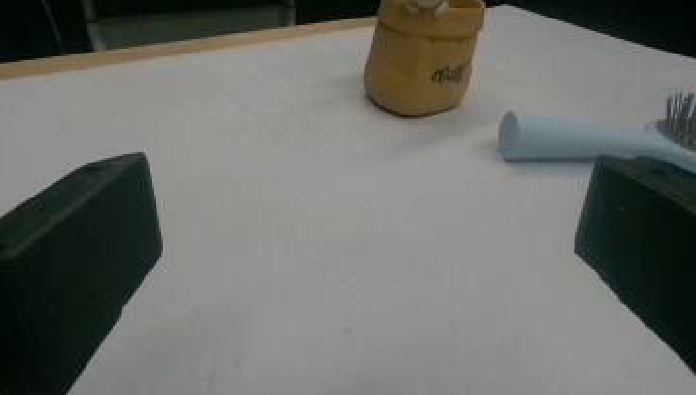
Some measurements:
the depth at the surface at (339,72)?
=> It's 38.1 cm away.
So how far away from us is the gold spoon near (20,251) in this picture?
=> I can't spot any gold spoon.
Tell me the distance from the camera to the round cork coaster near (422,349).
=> There isn't a round cork coaster in this view.
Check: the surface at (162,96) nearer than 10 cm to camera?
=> no
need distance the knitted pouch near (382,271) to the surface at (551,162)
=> I can't answer that: there isn't a knitted pouch in the photo.
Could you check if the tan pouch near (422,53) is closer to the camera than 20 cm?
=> no
